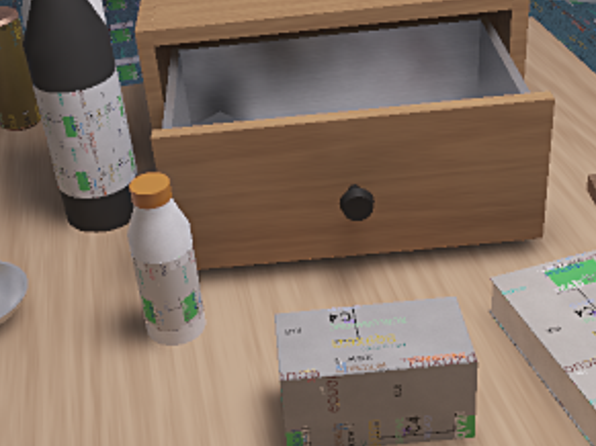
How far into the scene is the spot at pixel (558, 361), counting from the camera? 67.5 cm
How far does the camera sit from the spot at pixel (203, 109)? 96.4 cm
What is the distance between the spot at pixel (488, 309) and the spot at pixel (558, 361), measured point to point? 10.7 cm
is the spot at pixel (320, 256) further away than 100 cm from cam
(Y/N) N
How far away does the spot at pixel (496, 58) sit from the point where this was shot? 87.6 cm
